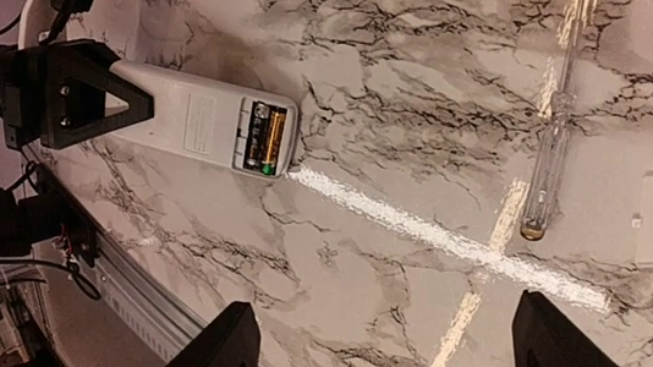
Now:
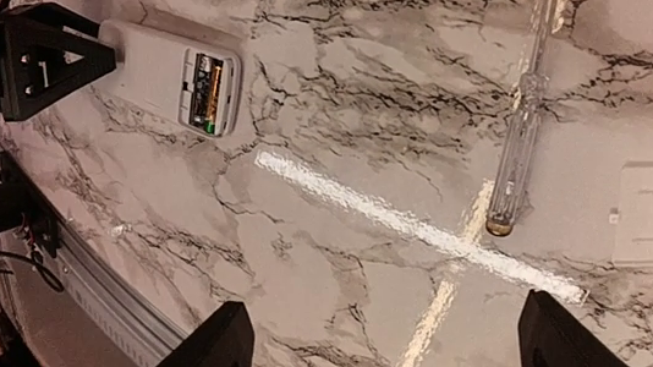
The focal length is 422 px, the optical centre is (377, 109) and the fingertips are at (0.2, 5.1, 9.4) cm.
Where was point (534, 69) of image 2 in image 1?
[563, 88]
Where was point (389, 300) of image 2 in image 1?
[429, 302]
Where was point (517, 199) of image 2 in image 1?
[548, 206]
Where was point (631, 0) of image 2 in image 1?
[650, 23]
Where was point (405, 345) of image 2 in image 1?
[437, 345]
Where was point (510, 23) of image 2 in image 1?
[541, 47]
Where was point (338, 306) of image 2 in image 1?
[380, 309]
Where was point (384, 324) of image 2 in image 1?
[424, 325]
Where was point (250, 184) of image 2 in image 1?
[297, 195]
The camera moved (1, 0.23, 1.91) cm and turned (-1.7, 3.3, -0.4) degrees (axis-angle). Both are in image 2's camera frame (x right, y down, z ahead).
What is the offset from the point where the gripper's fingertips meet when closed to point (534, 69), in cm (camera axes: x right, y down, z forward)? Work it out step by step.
Match in image 1: (563, 88)
Lens distortion: too large to triangulate
Depth ≈ 17.8 cm
Right of the camera ≈ 7.0 cm
Down from the camera ≈ -1.8 cm
Offset = (right, down, depth) - fingertips = (7.0, -1.8, 17.8) - (0.2, 5.1, 9.4) = (6.8, -6.9, 8.4) cm
If I closed now, would that point be between the fingertips? no
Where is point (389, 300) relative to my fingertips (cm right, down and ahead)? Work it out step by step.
Match in image 1: (429, 302)
Lens distortion: too large to triangulate
Depth ≈ 22.1 cm
Right of the camera ≈ 0.6 cm
Down from the camera ≈ 10.7 cm
Offset = (right, down, depth) - fingertips = (0.6, 10.7, 22.1) - (0.2, 5.1, 9.4) = (0.4, 5.6, 12.7) cm
If I closed now, would that point be between the fingertips? no
